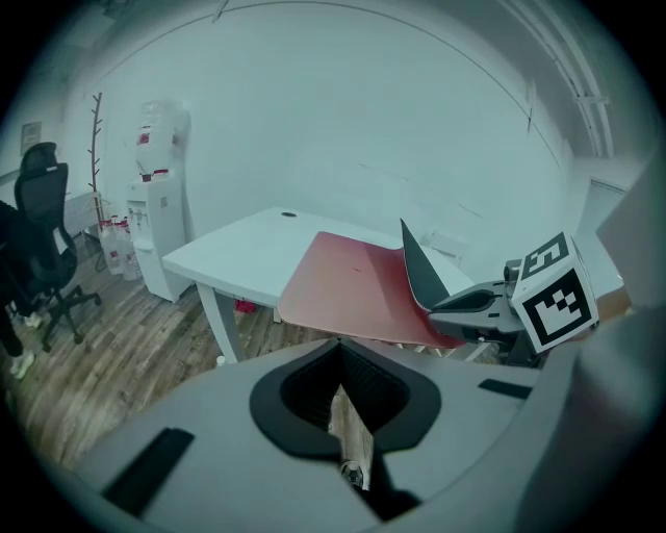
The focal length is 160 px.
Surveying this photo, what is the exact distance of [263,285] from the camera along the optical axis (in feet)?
0.795

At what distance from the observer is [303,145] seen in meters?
0.696

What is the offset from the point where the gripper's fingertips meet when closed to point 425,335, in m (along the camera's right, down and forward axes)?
(0.138, 0.062, 0.112)

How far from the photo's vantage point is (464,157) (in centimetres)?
70.1

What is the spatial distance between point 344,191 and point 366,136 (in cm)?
31.6

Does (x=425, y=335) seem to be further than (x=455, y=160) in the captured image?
No

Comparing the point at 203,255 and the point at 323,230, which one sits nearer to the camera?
the point at 203,255

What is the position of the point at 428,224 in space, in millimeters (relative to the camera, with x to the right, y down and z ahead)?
(599, -259, 910)

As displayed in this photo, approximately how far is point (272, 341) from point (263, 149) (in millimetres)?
1132

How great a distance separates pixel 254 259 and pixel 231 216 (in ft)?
2.561

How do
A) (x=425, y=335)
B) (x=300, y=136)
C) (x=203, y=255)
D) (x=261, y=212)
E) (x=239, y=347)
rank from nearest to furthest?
(x=425, y=335) < (x=203, y=255) < (x=239, y=347) < (x=261, y=212) < (x=300, y=136)

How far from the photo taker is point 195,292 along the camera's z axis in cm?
101.1

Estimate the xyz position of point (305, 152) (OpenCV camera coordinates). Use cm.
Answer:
(-15.5, -58.7, 71.5)

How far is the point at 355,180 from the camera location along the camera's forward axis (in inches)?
31.22

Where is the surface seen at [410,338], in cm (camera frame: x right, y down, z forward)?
(11.4, 11.3, 21.2)

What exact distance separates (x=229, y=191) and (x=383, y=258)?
0.929 meters

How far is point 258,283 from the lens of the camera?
0.797 feet

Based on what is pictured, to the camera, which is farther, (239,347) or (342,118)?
(342,118)

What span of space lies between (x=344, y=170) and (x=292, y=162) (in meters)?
0.280

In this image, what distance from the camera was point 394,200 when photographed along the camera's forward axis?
2.772 feet

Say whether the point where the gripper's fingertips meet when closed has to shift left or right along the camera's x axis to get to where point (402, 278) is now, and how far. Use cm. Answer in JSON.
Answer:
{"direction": "right", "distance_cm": 16.3}

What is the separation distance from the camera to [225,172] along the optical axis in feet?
2.377

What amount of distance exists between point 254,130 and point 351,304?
38.68 inches

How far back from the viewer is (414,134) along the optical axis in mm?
664

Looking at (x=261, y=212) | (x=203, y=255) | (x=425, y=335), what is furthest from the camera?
(x=261, y=212)

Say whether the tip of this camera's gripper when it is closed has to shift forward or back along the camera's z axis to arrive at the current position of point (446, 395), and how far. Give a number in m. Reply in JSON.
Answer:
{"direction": "back", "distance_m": 0.069}

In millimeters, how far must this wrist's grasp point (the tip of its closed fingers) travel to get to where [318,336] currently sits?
1037
